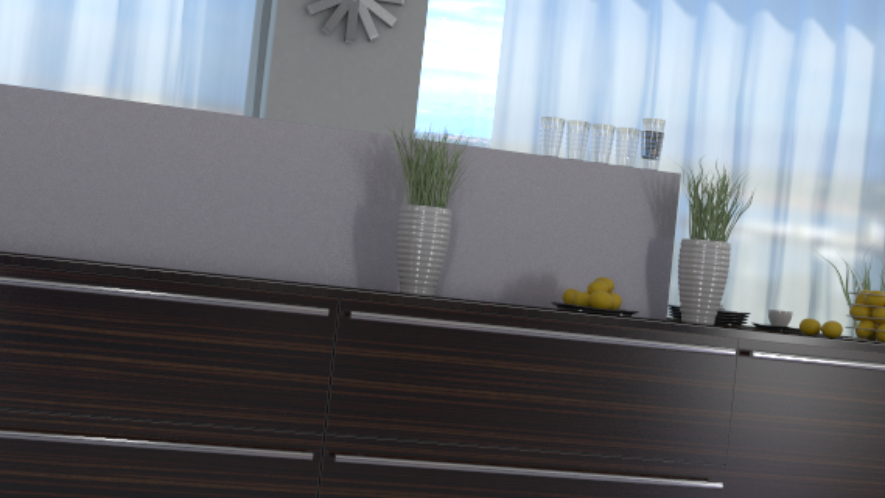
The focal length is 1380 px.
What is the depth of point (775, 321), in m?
4.499
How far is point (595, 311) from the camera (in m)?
3.877
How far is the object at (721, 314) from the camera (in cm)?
445.8
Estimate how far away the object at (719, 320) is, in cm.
445.7
